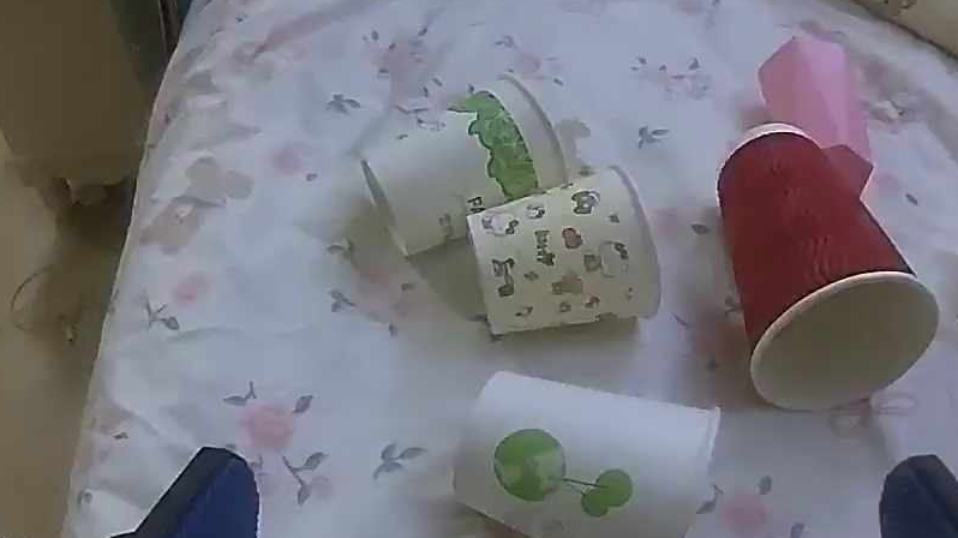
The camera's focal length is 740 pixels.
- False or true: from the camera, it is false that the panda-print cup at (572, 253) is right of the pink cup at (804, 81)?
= true
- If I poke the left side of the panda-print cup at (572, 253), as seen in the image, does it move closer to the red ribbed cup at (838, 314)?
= yes
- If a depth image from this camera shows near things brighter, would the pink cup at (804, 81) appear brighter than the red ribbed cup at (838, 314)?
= no
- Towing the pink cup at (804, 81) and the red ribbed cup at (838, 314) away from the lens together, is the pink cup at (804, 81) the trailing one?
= no
